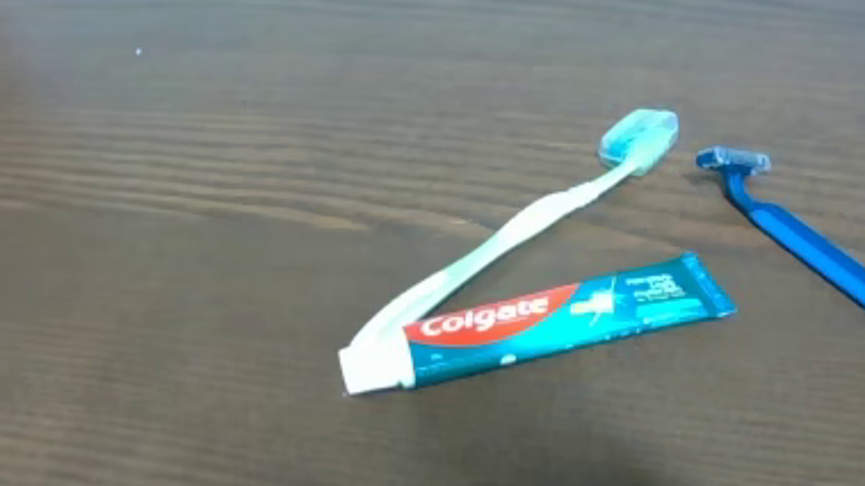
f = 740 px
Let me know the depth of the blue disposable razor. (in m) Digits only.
0.324
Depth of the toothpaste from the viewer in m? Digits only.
0.275
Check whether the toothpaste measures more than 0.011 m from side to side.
yes
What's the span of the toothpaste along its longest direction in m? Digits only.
0.143
